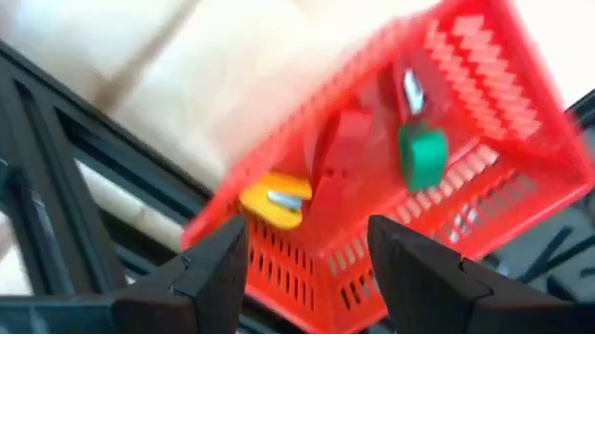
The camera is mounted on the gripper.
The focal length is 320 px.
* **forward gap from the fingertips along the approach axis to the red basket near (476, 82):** 2.3 in
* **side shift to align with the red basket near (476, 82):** 3.2 in right
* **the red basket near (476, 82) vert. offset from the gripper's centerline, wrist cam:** 1.8 in up
